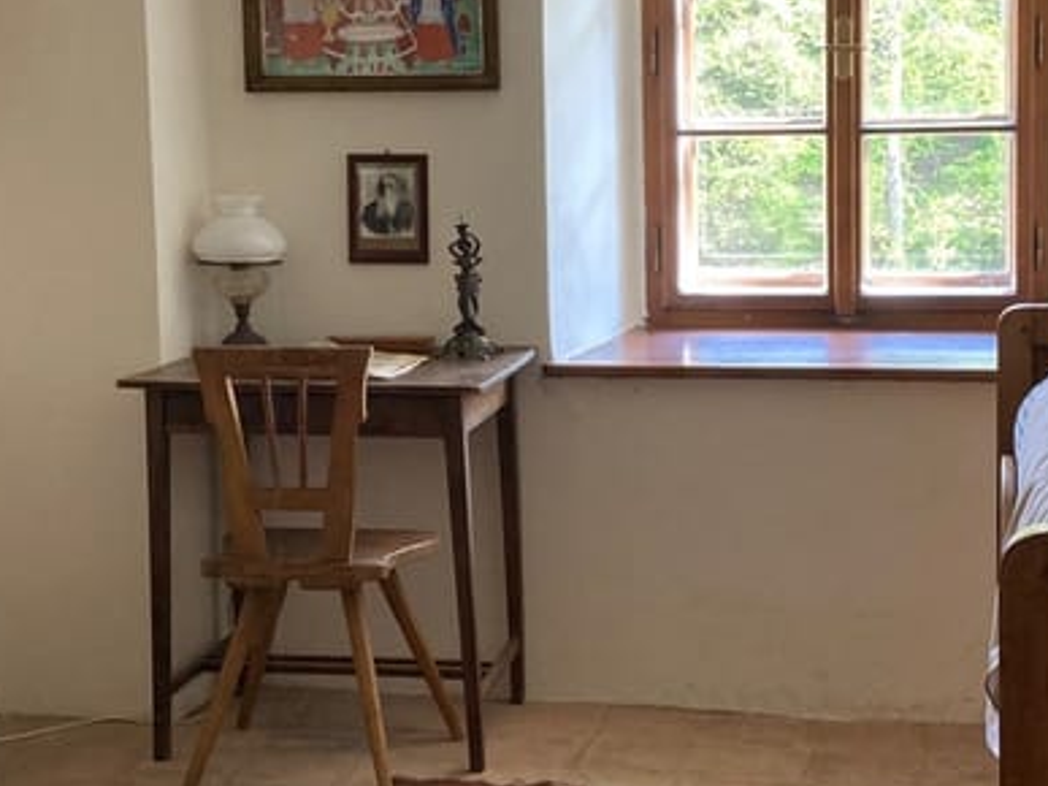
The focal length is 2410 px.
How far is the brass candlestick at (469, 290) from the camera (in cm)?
522.7
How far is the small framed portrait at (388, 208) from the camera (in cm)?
532.8
